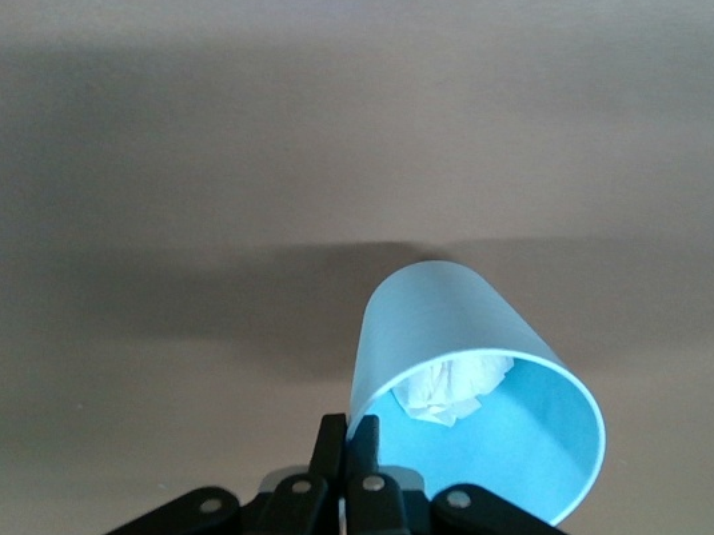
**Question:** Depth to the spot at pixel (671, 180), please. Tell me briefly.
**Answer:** Maybe 8.2 inches.

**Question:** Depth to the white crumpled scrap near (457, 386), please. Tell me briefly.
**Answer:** Maybe 8.1 inches.

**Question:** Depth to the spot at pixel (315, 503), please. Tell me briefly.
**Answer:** Maybe 4.4 inches.

